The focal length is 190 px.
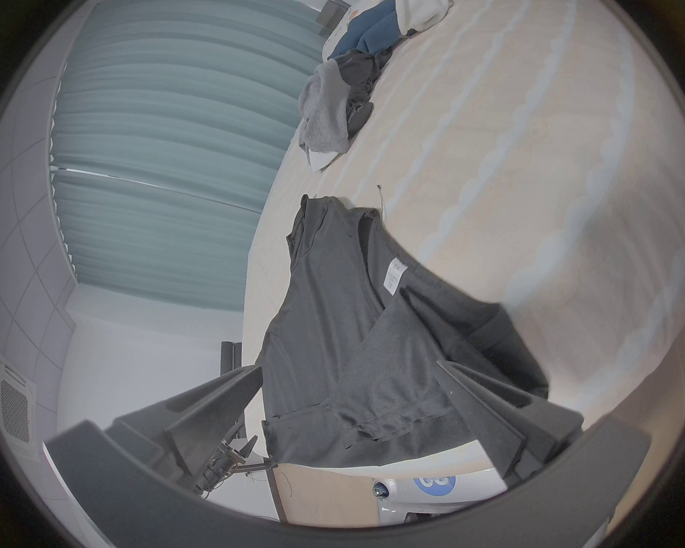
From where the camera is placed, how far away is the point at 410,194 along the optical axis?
0.594 feet

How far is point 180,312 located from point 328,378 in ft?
9.325

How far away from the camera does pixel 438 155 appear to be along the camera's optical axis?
0.507 feet

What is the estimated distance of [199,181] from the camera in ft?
4.094

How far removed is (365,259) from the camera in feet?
0.706

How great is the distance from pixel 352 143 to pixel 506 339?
0.367 meters

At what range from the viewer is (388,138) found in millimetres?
222

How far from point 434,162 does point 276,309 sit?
0.481 metres

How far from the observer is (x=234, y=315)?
255.6cm

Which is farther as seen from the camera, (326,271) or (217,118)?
(217,118)

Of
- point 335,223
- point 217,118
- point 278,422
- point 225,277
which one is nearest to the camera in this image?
point 335,223

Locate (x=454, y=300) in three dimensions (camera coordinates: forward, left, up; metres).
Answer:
(0.124, -0.081, -0.019)

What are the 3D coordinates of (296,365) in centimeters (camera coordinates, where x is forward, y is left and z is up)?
(32.6, 8.5, -17.0)

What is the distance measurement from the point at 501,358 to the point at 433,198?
139 mm

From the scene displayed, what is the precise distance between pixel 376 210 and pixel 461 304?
0.143 meters

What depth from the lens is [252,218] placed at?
168.3 centimetres

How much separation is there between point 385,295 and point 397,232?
0.065 meters

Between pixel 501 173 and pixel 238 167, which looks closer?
pixel 501 173

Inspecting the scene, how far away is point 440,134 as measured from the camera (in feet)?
0.501

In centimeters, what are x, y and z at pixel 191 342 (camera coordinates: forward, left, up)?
(193.3, 193.4, -87.5)

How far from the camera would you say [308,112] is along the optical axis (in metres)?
0.297

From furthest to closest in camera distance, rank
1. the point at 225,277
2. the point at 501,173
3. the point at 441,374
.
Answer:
the point at 225,277 → the point at 501,173 → the point at 441,374

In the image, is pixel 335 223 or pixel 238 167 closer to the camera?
pixel 335 223
